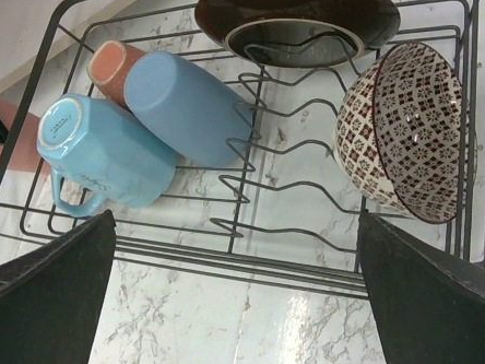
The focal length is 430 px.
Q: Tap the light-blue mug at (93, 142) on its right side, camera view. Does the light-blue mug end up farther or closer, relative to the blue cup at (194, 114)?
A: Farther.
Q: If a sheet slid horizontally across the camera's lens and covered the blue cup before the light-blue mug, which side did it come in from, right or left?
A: Right.
